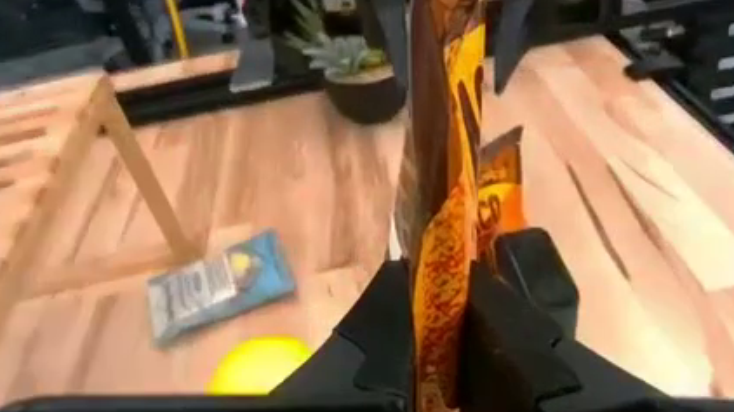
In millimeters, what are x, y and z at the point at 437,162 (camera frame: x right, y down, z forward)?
(11, -7, 85)

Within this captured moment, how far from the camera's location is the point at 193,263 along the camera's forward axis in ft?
1.528

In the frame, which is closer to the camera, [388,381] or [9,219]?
[388,381]

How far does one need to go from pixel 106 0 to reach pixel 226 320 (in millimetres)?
2056

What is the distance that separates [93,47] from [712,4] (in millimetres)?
3031

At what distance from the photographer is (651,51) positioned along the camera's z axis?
647 mm

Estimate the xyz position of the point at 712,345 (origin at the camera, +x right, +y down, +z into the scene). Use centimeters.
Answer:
(22.3, 9.0, 35.9)

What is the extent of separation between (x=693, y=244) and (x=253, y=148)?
1.445ft

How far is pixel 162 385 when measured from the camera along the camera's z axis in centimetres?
40.3

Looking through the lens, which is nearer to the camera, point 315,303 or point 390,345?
point 390,345

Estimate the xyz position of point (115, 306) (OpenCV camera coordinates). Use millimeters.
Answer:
(-211, 85, 472)

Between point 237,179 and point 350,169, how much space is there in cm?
12.0

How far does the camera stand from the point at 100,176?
0.644 m

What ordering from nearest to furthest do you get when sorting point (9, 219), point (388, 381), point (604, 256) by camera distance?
point (388, 381)
point (9, 219)
point (604, 256)

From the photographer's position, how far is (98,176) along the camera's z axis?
2.115 ft

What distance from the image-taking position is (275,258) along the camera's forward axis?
457 millimetres

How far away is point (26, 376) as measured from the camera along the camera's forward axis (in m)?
0.430

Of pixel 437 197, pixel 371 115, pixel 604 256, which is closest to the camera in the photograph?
pixel 437 197

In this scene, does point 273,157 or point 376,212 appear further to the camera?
point 273,157

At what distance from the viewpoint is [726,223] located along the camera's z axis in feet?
1.410

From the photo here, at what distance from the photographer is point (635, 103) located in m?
0.578

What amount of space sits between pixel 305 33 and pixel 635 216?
37.1 centimetres

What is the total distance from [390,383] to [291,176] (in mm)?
522
